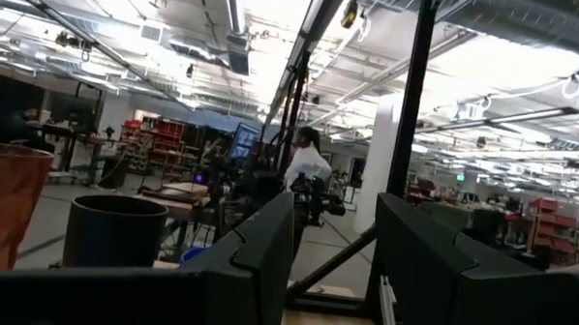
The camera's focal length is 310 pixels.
whats the distance to the red tumbler from the gripper fingers
Reply in plain English.
Answer: approx 29.9 cm
